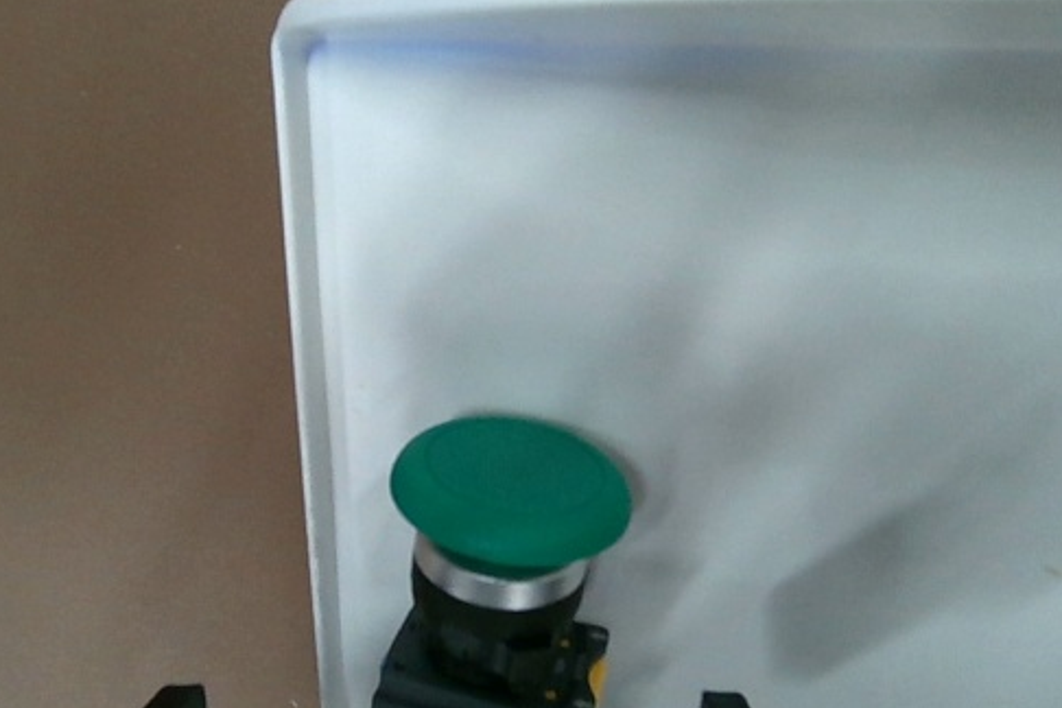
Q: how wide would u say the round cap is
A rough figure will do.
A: Around 54 millimetres across.
